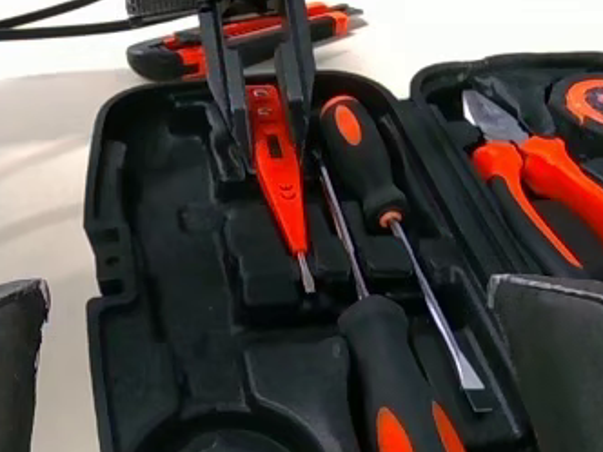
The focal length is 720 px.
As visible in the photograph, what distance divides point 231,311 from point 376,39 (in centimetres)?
24.3

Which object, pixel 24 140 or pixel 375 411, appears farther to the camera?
pixel 24 140

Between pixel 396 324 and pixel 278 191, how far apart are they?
0.074 metres

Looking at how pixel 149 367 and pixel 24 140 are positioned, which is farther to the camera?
pixel 24 140

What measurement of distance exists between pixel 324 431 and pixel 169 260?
9.4 cm

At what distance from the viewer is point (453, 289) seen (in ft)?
0.856

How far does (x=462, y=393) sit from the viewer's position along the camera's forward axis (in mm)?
232

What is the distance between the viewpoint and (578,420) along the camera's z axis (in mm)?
84

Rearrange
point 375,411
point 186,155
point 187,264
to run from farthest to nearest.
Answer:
point 186,155 > point 187,264 > point 375,411

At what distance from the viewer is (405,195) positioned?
0.983 ft

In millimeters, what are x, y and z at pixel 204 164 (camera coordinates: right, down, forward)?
(-43, -27, 318)

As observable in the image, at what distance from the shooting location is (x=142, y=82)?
386 mm

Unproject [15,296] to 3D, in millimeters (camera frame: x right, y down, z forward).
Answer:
(-35, 8, 85)

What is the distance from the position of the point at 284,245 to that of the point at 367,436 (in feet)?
0.274

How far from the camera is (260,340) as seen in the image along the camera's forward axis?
9.51 inches

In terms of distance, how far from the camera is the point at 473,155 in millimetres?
316

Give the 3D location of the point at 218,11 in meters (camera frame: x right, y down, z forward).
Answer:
(-0.033, -0.085, 0.292)

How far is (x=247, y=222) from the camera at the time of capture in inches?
10.85

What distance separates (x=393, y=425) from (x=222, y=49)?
0.541 feet

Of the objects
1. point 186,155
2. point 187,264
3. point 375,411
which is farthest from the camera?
point 186,155

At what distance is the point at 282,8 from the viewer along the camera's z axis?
301 millimetres

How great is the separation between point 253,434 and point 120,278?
0.230 ft

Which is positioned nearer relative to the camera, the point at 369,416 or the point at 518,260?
the point at 369,416
